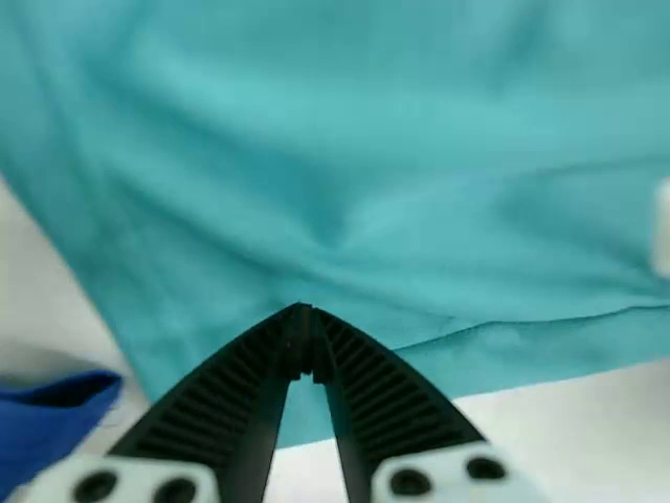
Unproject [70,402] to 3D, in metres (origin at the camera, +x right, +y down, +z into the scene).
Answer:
(-0.079, 0.045, 0.143)

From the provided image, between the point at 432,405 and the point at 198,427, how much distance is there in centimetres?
4.4

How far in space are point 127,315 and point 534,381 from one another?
0.130 metres

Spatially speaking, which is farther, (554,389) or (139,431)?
(554,389)

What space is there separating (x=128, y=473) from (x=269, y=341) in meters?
0.042

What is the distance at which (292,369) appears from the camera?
0.366 ft

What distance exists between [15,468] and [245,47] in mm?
129

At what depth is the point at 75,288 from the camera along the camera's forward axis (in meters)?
0.137

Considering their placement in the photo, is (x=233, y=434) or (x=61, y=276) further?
(x=61, y=276)

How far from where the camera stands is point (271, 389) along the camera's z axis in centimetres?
9.8

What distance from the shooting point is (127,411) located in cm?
15.6

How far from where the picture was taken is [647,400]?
0.535 ft

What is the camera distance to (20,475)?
5.25 inches

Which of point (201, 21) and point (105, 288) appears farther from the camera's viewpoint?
point (105, 288)

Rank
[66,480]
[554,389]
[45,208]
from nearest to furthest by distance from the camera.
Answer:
[66,480]
[45,208]
[554,389]

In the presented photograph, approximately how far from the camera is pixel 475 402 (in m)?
0.161

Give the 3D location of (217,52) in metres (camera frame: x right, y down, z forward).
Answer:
(-0.028, -0.048, 0.114)

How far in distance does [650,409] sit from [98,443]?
0.190 metres

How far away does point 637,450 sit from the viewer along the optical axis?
174 millimetres

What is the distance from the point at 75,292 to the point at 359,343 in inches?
3.42

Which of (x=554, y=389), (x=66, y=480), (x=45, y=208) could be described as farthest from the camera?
(x=554, y=389)

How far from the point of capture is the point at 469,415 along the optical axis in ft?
0.539

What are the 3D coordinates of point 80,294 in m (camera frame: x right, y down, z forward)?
(-0.074, 0.013, 0.138)
